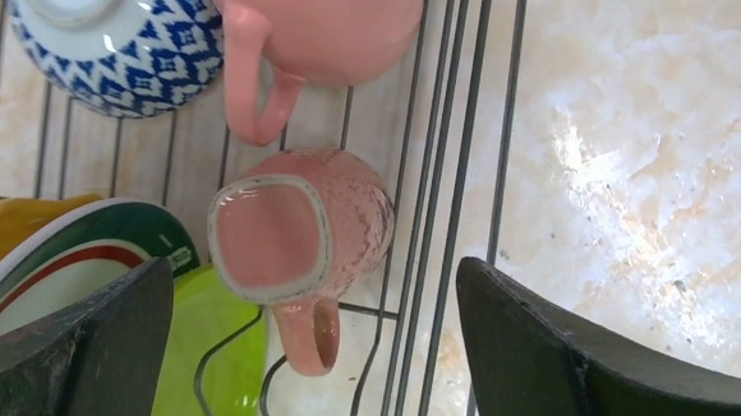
Horizontally in the image, which side of the lime-green plate at (211,314) is the gripper on? Answer in JSON. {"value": "right"}
As pictured, is the patterned bowl at (113,12) to the right or the left of the gripper fingers? Answer in JSON. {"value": "left"}
Against the patterned bowl at (113,12), is the lime-green plate at (211,314) down or up in the picture? Answer in JSON. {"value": "down"}
